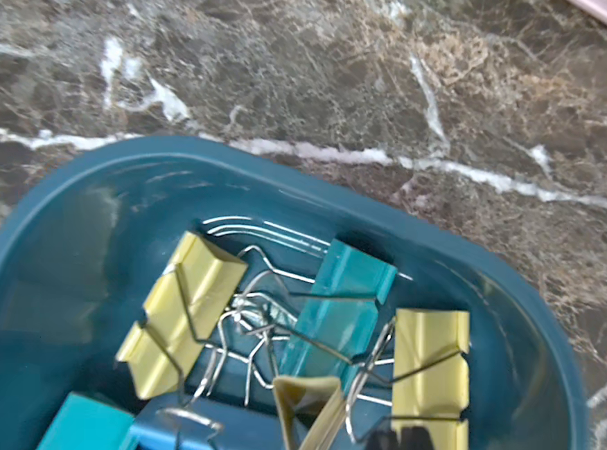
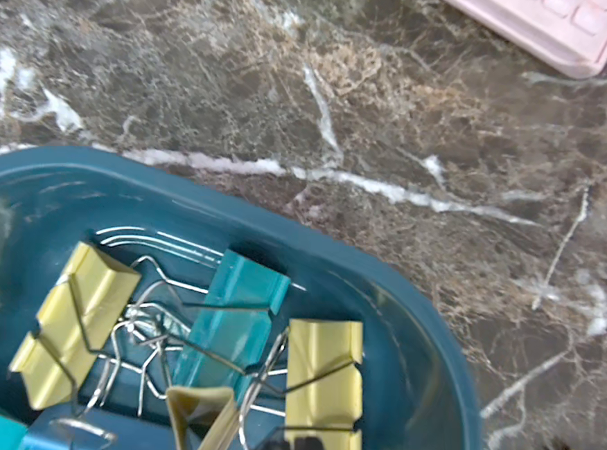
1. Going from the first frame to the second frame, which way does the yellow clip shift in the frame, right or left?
Left.
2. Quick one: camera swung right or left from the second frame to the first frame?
Left.
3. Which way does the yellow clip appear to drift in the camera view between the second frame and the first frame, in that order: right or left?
Right.
